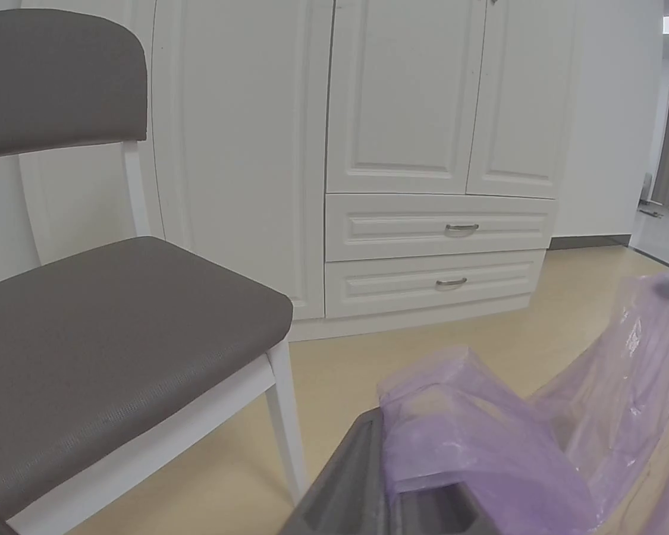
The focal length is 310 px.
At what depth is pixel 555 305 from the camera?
1.06 m

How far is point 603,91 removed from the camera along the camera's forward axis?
1234 millimetres

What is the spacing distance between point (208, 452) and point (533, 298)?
4.116 feet

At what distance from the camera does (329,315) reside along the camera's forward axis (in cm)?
90.4

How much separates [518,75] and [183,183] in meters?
0.93

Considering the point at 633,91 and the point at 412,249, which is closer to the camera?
the point at 412,249

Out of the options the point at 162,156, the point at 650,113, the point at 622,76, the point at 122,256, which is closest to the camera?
the point at 122,256

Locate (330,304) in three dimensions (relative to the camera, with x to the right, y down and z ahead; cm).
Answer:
(-1.2, 10.5, 88.7)

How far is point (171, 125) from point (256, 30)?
0.917ft

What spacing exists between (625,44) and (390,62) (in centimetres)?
195.7

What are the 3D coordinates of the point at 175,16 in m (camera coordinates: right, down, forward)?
(-0.368, -0.531, 0.520)

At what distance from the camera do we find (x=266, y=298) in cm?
30.9

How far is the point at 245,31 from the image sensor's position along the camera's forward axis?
0.56 metres

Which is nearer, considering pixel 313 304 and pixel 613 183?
pixel 313 304

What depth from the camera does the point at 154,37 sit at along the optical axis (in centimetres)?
53.1

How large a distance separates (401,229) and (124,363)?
2.348 feet

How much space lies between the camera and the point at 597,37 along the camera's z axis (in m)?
1.08

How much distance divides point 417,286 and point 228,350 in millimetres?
750

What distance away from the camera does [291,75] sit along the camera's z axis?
619 millimetres

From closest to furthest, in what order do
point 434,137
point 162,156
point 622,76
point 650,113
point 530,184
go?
point 162,156 → point 434,137 → point 530,184 → point 622,76 → point 650,113

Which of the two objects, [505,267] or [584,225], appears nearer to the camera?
[505,267]

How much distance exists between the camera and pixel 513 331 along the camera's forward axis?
3.051 feet

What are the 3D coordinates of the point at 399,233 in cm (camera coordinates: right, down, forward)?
(17.6, -9.1, 82.1)
